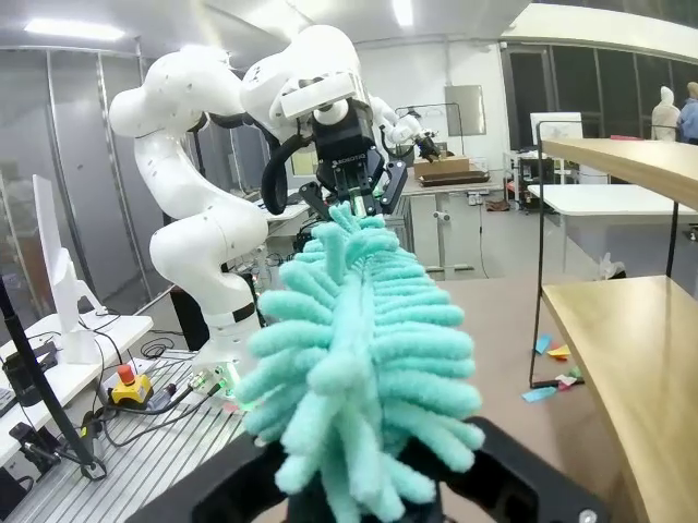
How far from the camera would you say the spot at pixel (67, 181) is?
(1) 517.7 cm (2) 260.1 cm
2
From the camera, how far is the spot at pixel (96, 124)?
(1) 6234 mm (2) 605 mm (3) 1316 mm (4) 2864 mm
4
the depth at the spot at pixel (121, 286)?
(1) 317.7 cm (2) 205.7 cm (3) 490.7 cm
1
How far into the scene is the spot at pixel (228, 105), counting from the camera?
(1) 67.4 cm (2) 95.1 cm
1
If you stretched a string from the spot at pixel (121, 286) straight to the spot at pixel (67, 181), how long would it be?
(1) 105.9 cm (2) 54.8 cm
1
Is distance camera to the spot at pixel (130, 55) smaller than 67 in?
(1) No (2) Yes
1
